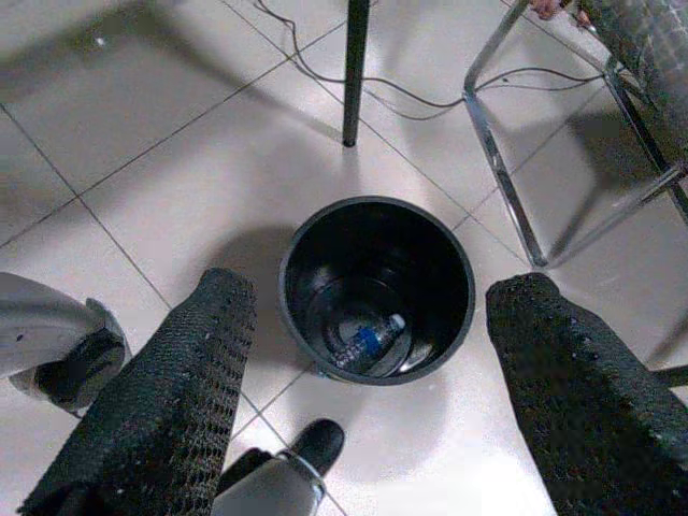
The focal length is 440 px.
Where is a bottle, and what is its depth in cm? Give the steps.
Pixel: (371, 341)
Endpoints: (357, 330), (382, 354)
Size in the image = √((382 − 357)² + (354 − 330)²) = 35 px
Real size ≈ 5.4 cm
Distance from the camera = focal length × real size / size in the image = 440 × 5.4 / 35 = 67.9 cm
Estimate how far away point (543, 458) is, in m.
0.08
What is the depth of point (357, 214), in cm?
59.0
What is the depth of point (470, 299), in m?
0.52
